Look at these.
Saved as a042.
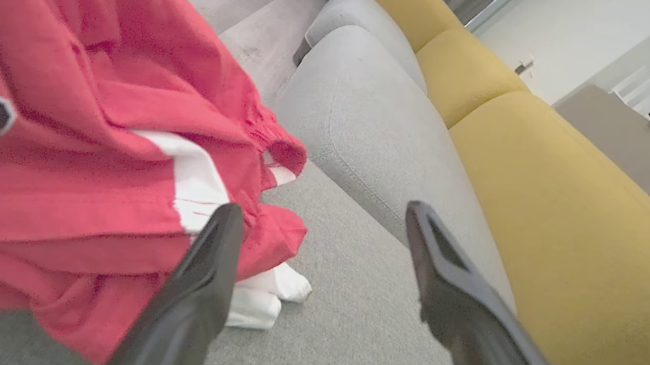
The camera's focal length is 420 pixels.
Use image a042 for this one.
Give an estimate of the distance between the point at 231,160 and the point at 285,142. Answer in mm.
96 mm
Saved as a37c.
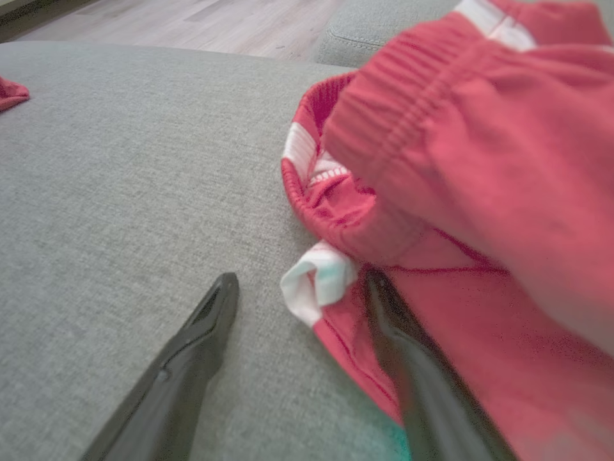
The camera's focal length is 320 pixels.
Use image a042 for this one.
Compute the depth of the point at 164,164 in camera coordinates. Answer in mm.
151 mm
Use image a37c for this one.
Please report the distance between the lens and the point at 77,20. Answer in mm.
1571 mm
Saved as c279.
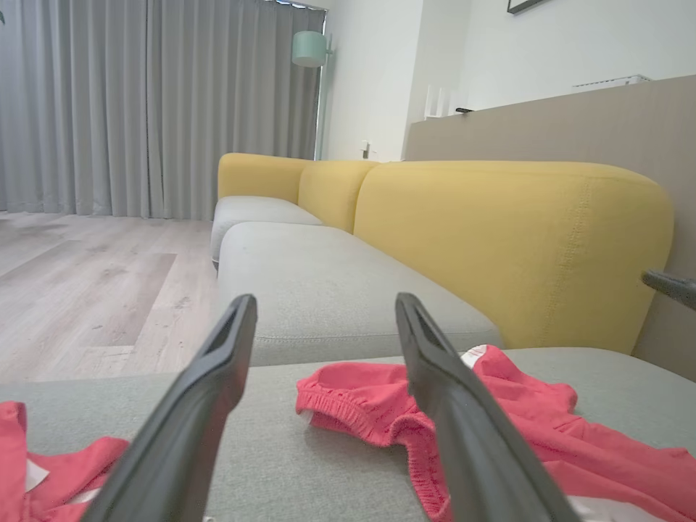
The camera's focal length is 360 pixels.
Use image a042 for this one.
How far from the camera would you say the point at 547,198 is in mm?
1028 mm
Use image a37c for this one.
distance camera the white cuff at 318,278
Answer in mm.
87 mm
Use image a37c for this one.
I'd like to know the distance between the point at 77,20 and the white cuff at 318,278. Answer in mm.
2158 mm
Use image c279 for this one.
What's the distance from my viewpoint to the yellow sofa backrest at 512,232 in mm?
796 mm
